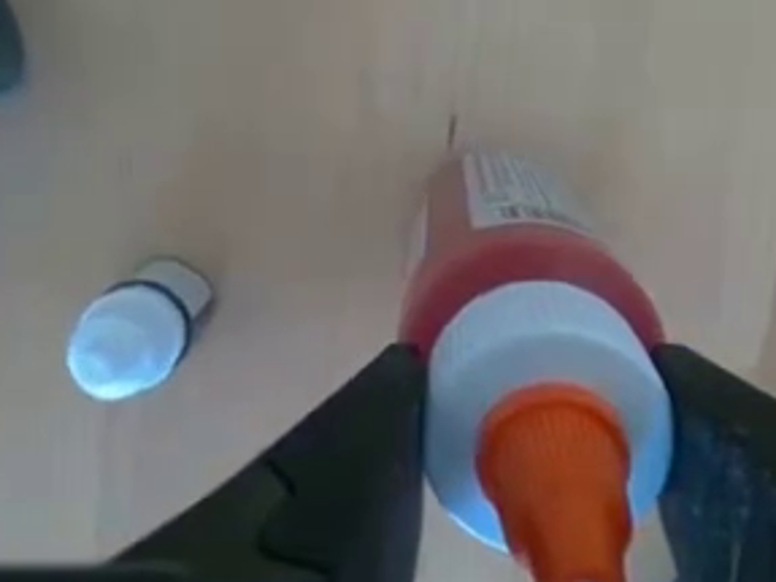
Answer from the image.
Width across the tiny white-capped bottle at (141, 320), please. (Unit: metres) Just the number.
0.017
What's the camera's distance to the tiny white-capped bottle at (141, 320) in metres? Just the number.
0.151
